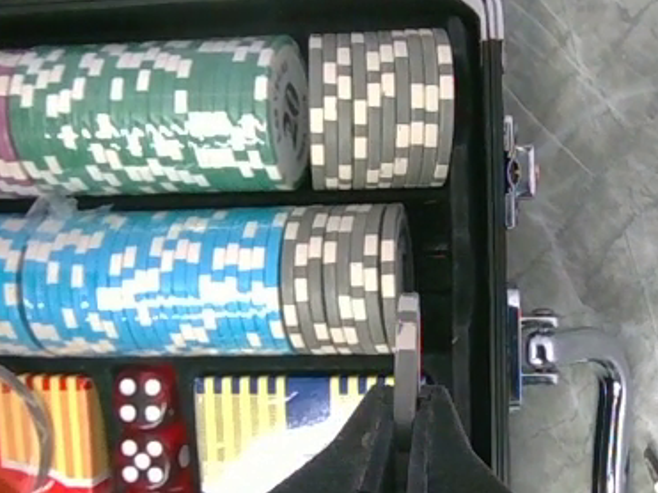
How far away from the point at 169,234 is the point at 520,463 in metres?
0.122

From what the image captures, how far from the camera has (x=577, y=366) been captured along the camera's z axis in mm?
222

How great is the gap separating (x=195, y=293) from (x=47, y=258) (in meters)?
0.041

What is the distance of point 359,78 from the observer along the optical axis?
0.616 ft

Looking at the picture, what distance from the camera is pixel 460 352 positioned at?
7.44 inches

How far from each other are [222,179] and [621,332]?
0.399ft

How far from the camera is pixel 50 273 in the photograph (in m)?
0.207

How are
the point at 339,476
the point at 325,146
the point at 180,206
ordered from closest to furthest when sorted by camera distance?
the point at 339,476 < the point at 325,146 < the point at 180,206

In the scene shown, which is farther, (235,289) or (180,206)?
(180,206)

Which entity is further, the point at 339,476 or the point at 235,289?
the point at 235,289

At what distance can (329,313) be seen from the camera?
0.191m

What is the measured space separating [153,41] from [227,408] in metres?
0.099

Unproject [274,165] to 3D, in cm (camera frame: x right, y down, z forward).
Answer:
(-1.3, -2.0, 19.9)

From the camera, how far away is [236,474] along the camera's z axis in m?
0.218

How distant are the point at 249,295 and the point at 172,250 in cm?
2.3

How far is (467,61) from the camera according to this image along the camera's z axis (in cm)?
19.1

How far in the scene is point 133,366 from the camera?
226mm

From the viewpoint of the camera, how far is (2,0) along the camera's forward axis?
219 millimetres

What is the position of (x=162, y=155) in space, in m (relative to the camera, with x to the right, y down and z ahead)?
(-0.040, -0.022, 0.201)

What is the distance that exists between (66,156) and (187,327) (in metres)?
0.053

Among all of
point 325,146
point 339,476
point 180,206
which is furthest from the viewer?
point 180,206

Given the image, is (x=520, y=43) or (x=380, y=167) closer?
(x=380, y=167)

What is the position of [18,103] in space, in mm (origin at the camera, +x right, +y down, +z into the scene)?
(-76, -35, 206)
